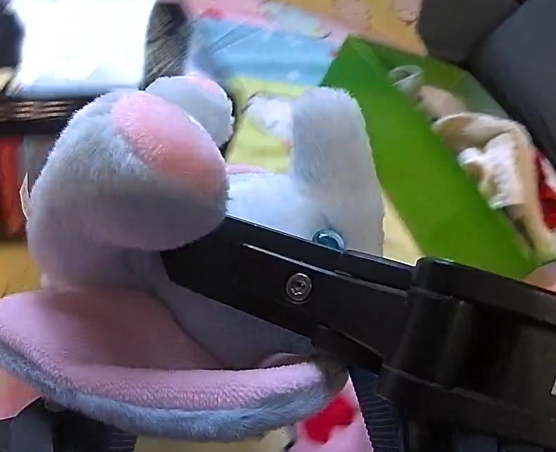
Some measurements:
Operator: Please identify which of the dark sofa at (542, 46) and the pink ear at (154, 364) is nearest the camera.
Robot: the pink ear
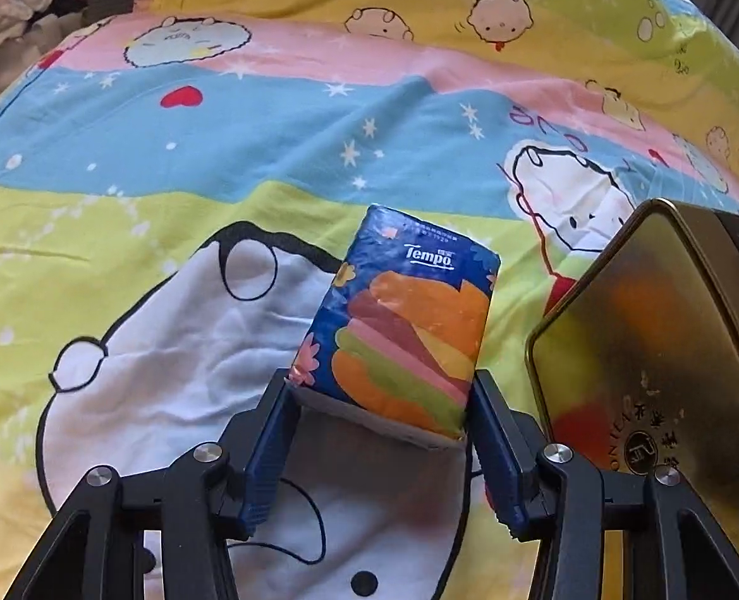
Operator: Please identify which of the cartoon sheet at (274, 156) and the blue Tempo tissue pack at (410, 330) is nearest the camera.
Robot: the blue Tempo tissue pack
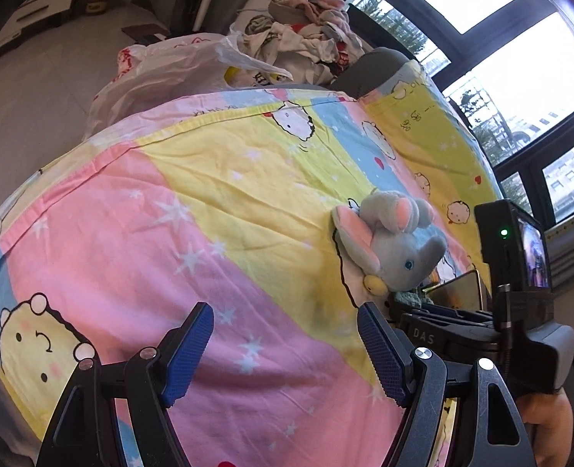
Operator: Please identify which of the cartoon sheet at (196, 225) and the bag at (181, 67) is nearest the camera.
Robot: the cartoon sheet
